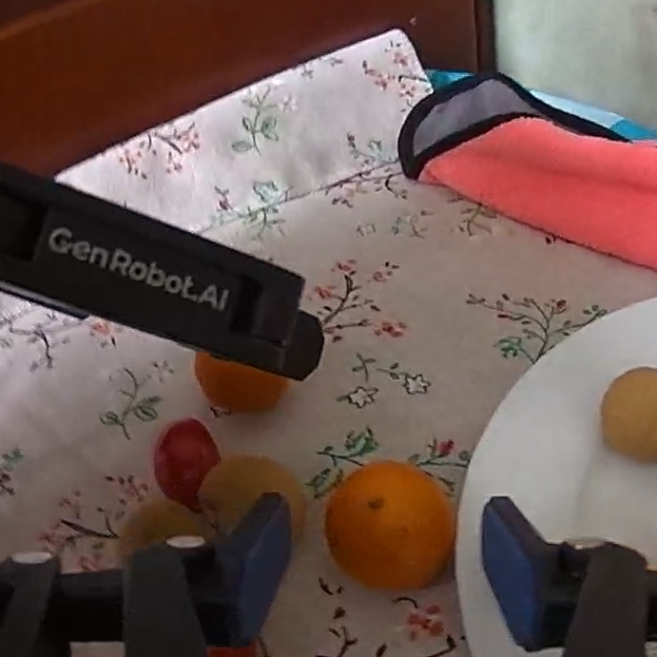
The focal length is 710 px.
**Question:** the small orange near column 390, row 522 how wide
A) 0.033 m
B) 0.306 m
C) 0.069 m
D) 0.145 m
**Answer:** A) 0.033 m

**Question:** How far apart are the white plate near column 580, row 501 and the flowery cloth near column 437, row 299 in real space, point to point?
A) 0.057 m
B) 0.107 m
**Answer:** B) 0.107 m

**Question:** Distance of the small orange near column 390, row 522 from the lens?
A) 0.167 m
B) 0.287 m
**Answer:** A) 0.167 m

